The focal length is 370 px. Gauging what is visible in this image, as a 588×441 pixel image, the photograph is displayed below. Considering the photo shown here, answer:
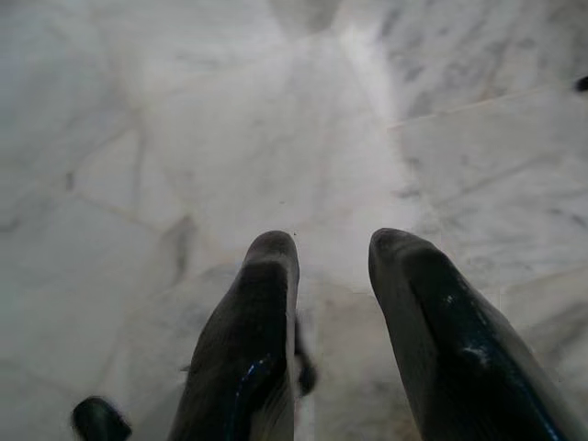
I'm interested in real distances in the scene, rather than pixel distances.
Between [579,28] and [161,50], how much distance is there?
879 millimetres

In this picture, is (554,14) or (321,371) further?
(554,14)

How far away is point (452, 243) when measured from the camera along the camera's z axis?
645 mm

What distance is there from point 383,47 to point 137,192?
53.9 centimetres

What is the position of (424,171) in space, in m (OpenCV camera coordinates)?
(0.233, -0.081, 0.659)

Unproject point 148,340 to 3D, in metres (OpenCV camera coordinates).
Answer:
(-0.260, 0.221, 0.657)

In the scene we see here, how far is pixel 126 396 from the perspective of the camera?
65.4 cm

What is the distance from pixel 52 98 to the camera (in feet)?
2.748

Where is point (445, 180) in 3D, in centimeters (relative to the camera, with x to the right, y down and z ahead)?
(26.9, -6.4, 65.7)

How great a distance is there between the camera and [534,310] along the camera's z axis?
627 millimetres

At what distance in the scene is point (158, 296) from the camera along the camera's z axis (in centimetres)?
66.3

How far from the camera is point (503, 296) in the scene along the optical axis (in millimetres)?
633

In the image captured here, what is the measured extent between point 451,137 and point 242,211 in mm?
401

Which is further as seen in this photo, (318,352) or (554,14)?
(554,14)

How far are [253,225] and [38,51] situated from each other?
26.70 inches

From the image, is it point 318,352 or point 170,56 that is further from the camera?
point 170,56

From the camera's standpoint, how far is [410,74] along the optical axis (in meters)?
0.677

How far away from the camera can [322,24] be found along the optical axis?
27.45 inches

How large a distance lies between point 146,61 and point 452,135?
657 millimetres

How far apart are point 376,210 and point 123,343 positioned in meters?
0.513

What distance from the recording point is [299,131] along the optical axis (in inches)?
26.69
